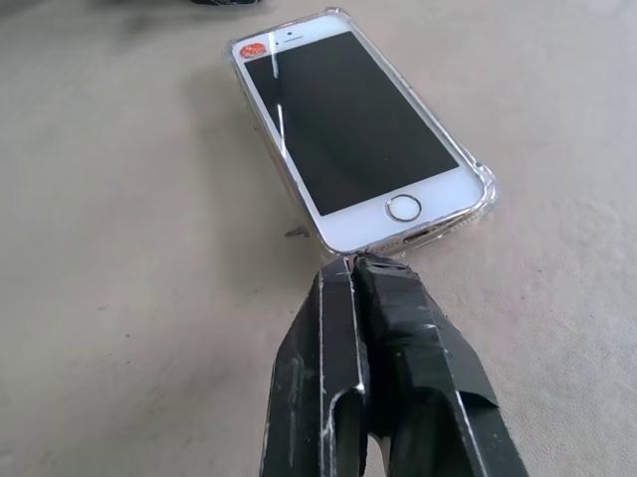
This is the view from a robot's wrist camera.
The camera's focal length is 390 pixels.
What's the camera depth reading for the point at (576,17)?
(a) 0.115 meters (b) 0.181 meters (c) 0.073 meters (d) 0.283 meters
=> (b) 0.181 meters
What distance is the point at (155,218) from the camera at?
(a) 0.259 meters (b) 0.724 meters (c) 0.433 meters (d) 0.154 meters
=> (d) 0.154 meters
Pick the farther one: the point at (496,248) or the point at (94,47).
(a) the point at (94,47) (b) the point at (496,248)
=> (a) the point at (94,47)
